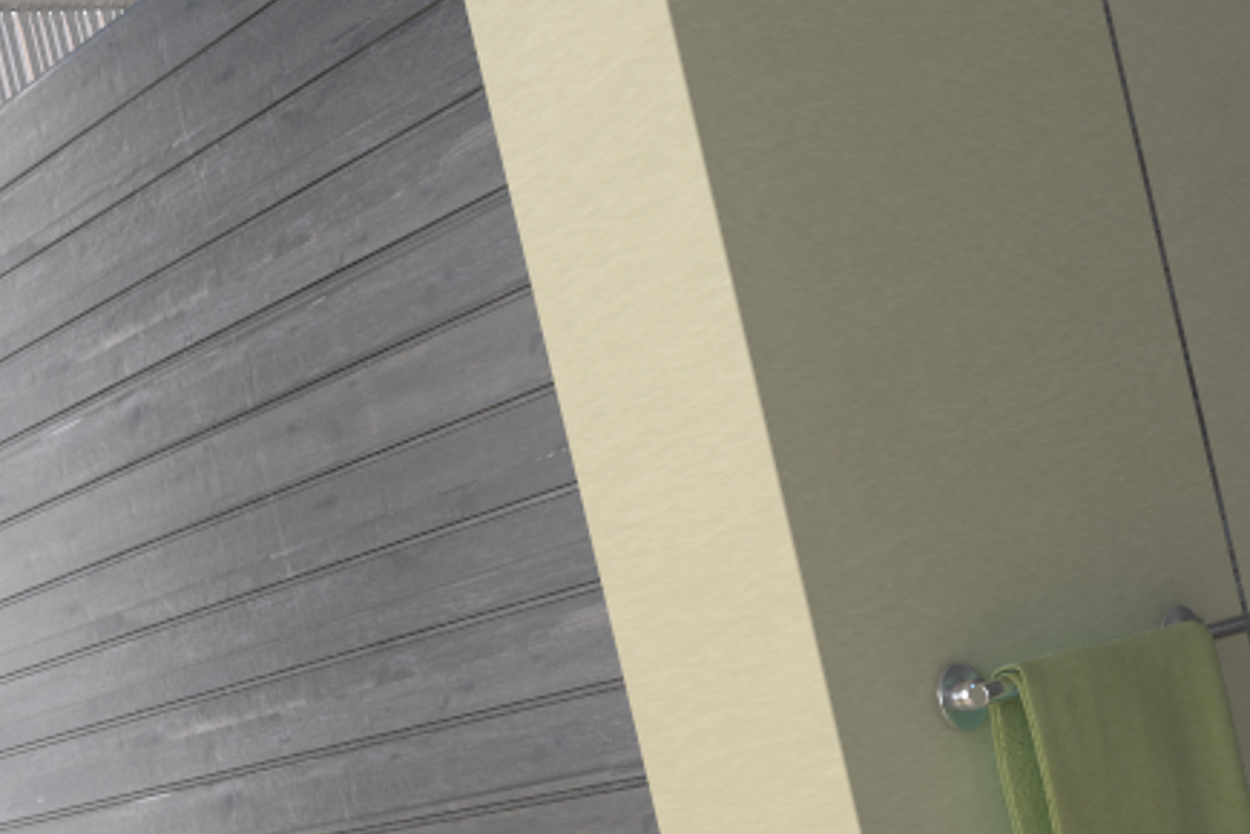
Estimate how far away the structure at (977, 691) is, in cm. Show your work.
Endpoints: (939, 709), (1242, 609)
Actual size ~ 22.2 cm
Apparent size = sqrt((1242 - 939)**2 + (709 - 609)**2) = 319 px
Focal length ~ 2550 px
Distance = focal length * actual size / apparent size = 2550 * 22.2 / 319 = 177.5 cm
